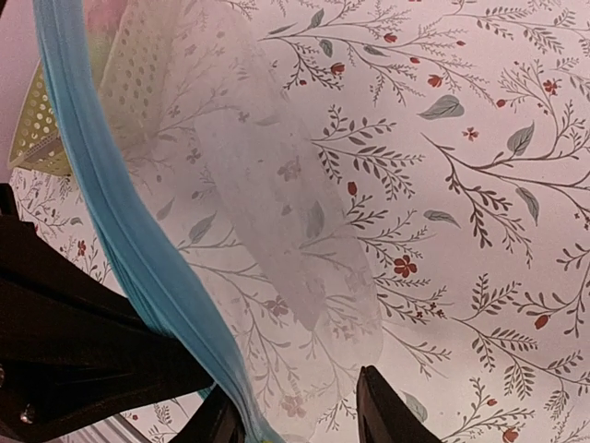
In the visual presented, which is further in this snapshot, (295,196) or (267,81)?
(267,81)

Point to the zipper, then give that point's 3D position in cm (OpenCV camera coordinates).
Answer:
(120, 212), at (-3.8, -0.2, 6.1)

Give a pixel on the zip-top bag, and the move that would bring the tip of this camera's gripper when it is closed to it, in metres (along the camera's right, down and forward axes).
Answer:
(276,185), offset (-0.016, -0.077, 0.133)

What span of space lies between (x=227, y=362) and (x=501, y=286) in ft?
0.563

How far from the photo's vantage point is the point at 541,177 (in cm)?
16.6

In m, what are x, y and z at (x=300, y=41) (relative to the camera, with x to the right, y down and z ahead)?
(0.003, -0.157, 0.248)

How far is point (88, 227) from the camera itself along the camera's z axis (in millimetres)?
297

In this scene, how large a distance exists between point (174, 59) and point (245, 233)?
211 millimetres

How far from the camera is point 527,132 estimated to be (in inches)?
6.84

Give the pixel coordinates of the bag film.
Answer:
[290, 221]

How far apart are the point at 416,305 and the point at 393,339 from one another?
2.5 centimetres

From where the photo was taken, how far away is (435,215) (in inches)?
7.39

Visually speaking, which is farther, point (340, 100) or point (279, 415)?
point (340, 100)

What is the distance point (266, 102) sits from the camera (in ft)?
0.802

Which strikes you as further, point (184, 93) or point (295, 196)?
point (184, 93)

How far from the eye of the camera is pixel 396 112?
8.22 inches

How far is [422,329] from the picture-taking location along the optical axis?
177 mm

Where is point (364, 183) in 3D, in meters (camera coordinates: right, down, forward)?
(0.046, -0.025, 0.208)

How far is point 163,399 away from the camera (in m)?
0.078

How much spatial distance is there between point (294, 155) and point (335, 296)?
0.104 metres
